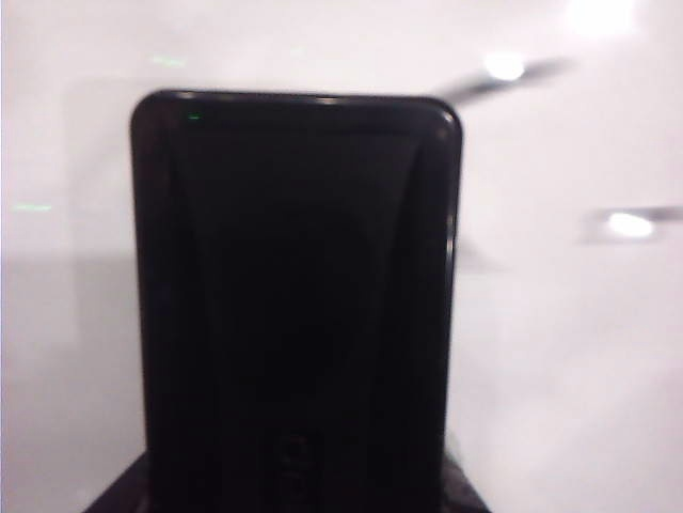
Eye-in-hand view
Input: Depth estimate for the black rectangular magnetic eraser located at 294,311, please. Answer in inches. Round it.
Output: 3 inches
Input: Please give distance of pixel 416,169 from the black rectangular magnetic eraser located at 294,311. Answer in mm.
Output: 30 millimetres
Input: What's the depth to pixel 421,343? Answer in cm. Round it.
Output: 8 centimetres
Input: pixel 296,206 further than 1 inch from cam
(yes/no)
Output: Yes
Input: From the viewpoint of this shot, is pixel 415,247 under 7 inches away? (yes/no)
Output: Yes
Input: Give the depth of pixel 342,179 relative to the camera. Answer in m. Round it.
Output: 0.08 metres
